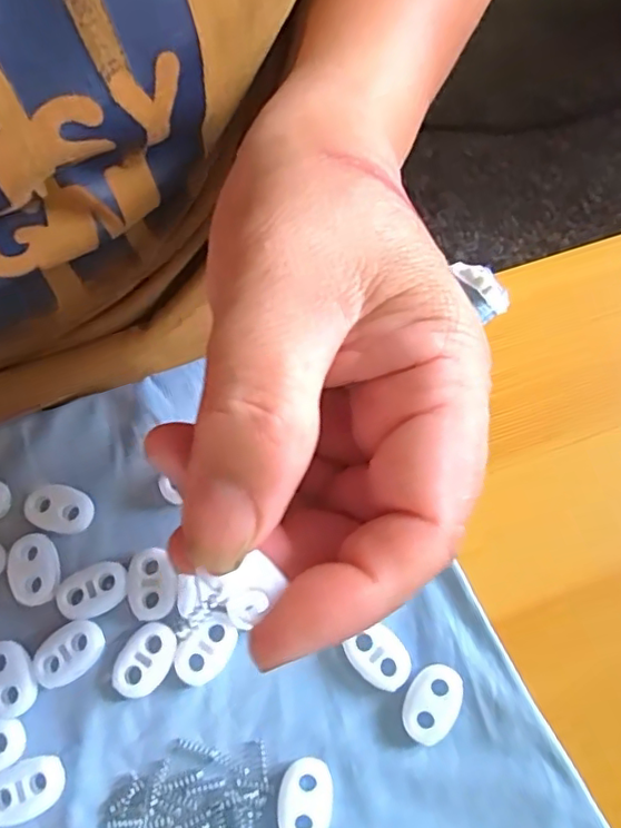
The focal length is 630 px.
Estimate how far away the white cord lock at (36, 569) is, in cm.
19.8
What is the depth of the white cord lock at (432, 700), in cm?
18.8
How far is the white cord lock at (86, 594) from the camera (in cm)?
19.6
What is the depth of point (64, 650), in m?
0.188
